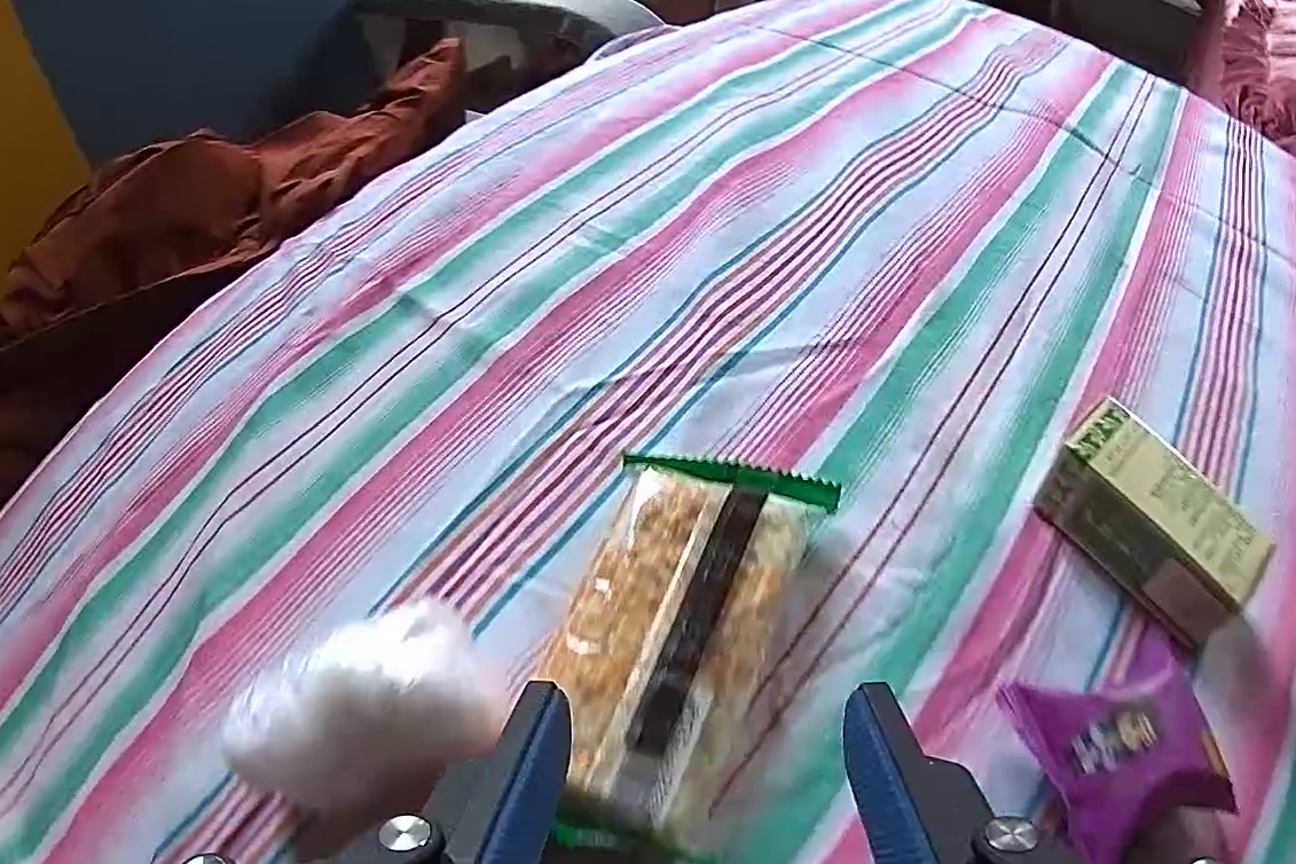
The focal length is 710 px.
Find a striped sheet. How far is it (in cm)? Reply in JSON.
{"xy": [864, 235], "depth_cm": 27.8}
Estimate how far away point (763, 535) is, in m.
0.184
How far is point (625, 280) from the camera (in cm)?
26.8
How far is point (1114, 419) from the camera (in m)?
0.184
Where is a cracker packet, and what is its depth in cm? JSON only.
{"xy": [660, 653], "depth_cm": 16.5}
